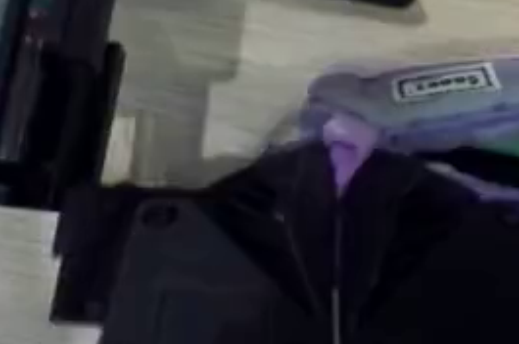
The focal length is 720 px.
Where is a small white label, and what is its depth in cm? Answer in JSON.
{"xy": [461, 79], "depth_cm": 25.3}
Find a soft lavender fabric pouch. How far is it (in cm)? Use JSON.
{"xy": [429, 108], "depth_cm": 23.4}
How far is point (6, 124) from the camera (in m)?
0.195
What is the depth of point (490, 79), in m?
0.247
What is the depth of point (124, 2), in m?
0.344
